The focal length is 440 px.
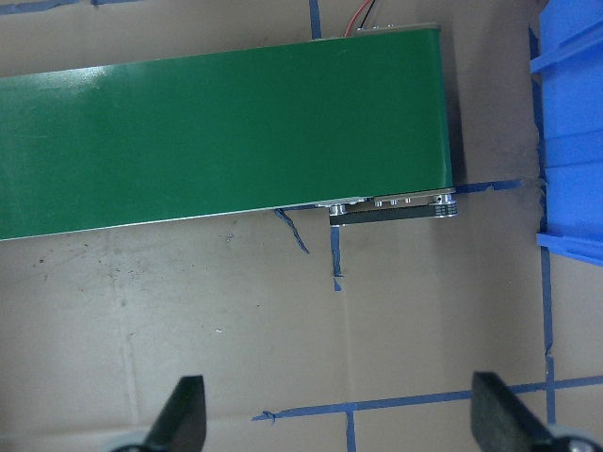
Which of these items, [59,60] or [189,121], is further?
[59,60]

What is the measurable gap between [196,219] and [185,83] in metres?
0.150

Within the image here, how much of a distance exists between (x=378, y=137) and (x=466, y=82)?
14.7 centimetres

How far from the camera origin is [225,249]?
0.493 meters

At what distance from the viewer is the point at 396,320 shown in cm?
50.3

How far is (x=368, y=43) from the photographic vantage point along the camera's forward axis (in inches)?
16.02

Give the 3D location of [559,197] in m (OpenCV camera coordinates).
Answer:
(0.271, -0.031, 0.464)

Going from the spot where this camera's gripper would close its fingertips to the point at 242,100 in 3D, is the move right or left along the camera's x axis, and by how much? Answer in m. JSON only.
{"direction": "left", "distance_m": 0.069}

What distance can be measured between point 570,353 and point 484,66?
1.133 ft

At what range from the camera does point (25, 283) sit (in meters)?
0.492

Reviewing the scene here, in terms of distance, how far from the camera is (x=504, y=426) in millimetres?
120

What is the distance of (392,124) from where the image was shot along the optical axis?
1.360 feet

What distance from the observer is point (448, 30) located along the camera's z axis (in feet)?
1.561

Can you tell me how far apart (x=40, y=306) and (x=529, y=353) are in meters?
0.564

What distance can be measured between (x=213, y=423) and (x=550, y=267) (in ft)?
1.406

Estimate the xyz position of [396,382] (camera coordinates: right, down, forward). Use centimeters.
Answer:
(10.8, 18.2, 50.9)

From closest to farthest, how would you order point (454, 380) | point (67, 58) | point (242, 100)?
point (242, 100), point (67, 58), point (454, 380)

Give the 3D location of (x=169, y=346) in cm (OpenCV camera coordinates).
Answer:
(-15.4, 13.7, 50.1)

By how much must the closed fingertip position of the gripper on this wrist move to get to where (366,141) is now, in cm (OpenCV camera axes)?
(4.8, -13.8, 25.5)

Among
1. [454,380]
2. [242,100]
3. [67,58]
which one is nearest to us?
[242,100]

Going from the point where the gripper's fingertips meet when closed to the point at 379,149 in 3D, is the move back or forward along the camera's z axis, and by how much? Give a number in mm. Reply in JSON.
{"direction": "forward", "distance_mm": 256}

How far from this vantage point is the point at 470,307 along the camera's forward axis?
1.651 ft

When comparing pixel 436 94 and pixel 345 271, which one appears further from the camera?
pixel 345 271

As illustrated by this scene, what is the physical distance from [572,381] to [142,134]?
55.0 cm

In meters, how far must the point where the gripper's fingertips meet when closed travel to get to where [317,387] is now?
0.371

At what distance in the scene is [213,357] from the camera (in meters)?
0.503
